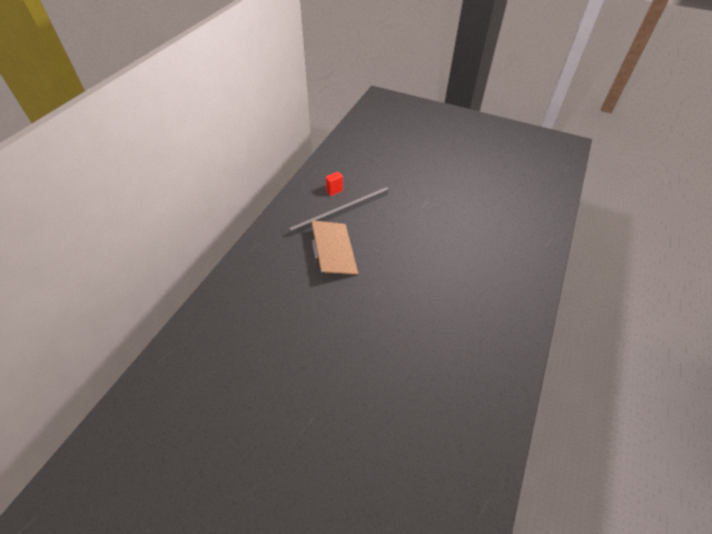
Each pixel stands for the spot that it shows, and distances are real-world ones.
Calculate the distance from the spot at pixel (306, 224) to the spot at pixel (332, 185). about 14 centimeters
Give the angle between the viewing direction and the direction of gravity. about 39 deg
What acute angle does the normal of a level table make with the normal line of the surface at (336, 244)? about 19 deg
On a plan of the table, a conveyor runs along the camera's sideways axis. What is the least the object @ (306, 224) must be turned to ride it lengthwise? about 32 deg
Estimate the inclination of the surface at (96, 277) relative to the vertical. about 0 deg
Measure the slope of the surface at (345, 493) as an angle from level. about 0 deg
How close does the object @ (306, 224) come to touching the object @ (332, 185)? about 7 centimeters
